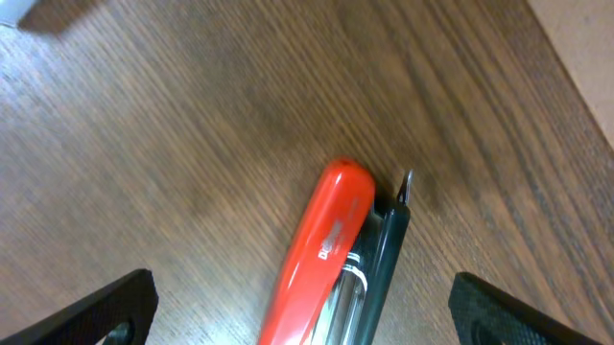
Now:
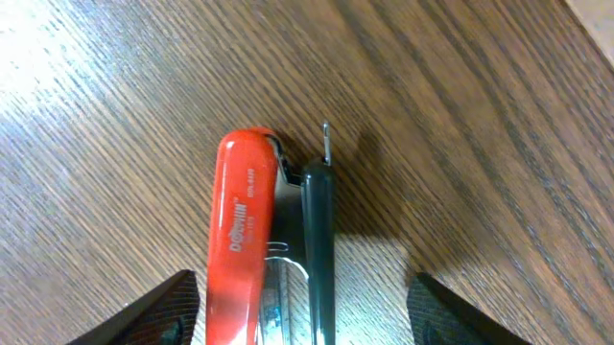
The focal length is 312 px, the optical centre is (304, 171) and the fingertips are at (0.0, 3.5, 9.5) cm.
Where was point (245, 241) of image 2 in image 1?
[332, 252]
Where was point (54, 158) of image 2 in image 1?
[144, 173]
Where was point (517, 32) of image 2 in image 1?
[539, 102]
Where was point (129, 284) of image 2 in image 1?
[200, 287]
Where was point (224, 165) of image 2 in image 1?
[331, 189]
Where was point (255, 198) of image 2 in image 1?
[352, 220]
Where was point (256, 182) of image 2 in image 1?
[356, 208]
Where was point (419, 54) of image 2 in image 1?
[466, 112]
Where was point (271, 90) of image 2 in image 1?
[347, 130]
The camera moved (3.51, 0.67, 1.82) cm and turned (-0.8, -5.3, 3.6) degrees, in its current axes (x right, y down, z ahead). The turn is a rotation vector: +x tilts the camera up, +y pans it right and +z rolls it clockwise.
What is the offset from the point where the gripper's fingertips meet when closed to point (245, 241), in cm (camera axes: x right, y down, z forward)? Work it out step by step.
Same point in image 1: (332, 252)
Lens distortion: small
With the camera's turn undone = (332, 252) rotated by (0.8, 5.3, -3.6) degrees = (366, 246)
Disparity in x = 366 - 245 = 121 px
Pixels from centre = 366 - 304 = 62 px
Depth = (focal length * move right - pixels from centre * move ahead) / disparity = (312 * 3.51 - 62 * 1.82) / 121 = (1095.12 - 112.84) / 121 = 982.28 / 121 = 8.1 cm
Right of the camera = (x - centre x) * depth / focal length = (245 - 304) * 8.1 / 312 = -1.5 cm
Down from the camera = (y - centre y) * depth / focal length = (241 - 171) * 8.1 / 312 = 1.8 cm
Offset = (right, down, depth) - fingertips = (-1.5, 1.8, 8.1) - (0.0, 3.5, 9.5) = (-1.5, -1.7, -1.4) cm
Between the fingers? no
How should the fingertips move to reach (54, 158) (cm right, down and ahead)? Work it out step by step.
Same point in image 1: (144, 173)
Lens distortion: small
With the camera's turn undone = (144, 173) rotated by (0.8, 5.3, -3.6) degrees = (179, 177)
Disparity in x = 179 - 54 = 125 px
Pixels from centre = 179 - 304 = -125 px
Depth = (focal length * move right - pixels from centre * move ahead) / disparity = (312 * 3.51 - (-125) * 1.82) / 125 = (1095.12 - (-227.5)) / 125 = 1322.62 / 125 = 10.6 cm
Right of the camera = (x - centre x) * depth / focal length = (54 - 304) * 10.6 / 312 = -8.5 cm
Down from the camera = (y - centre y) * depth / focal length = (158 - 171) * 10.6 / 312 = -0.4 cm
Offset = (right, down, depth) - fingertips = (-8.5, -0.4, 10.6) - (0.0, 3.5, 9.5) = (-8.5, -3.9, 1.1) cm
Between the fingers? no
